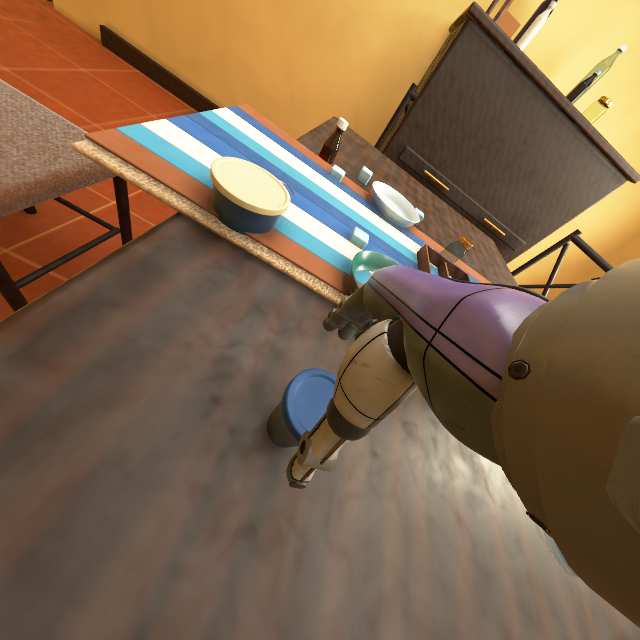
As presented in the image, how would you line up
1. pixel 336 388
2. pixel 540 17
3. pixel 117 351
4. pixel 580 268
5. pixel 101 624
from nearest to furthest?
pixel 336 388, pixel 101 624, pixel 117 351, pixel 540 17, pixel 580 268

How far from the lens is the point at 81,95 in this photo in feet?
4.905

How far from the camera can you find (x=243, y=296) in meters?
0.286

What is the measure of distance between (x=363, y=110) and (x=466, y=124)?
913mm

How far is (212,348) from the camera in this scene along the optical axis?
0.235m

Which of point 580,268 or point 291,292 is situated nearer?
point 291,292

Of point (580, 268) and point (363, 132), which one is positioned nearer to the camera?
point (363, 132)

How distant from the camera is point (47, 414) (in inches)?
6.24

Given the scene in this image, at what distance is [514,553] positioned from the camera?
0.274 meters

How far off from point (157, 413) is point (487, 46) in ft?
6.226

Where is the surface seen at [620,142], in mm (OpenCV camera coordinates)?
(2114, -1248, 1685)

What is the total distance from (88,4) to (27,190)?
8.833 feet

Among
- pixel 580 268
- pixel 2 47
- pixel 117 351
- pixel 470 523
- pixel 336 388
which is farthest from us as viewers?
pixel 580 268

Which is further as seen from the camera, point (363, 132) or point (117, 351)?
point (363, 132)

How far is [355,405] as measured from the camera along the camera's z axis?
0.097 meters

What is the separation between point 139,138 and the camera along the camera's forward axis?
326 mm

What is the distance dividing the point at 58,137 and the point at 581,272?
12.055 feet

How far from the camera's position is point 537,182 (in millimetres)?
1437

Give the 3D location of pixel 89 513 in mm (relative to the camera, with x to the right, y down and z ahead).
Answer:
(-139, 117, 145)

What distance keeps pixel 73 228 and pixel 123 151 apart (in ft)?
3.615

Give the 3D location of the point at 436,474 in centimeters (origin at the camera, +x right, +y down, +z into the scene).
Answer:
(13.7, 18.1, 28.1)

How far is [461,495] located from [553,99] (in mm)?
1869

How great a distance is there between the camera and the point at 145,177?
0.986ft
